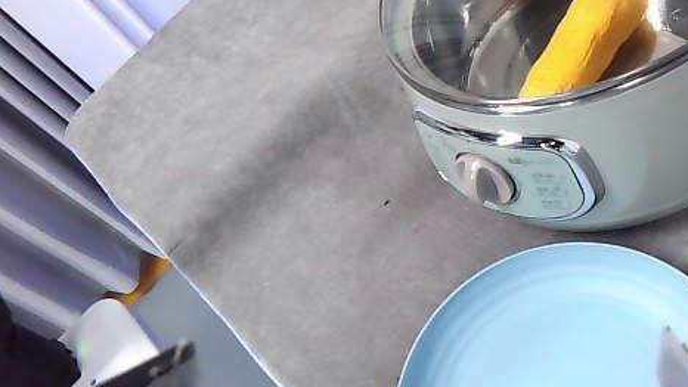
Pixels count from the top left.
**Question:** Pushing it away from the image centre, which direction does the lid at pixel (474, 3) go: left or right?
(A) left
(B) right
**Answer:** (B) right

**Question:** Would the lid mostly fit inside a crop of the image's right half?
(A) no
(B) yes
**Answer:** (B) yes

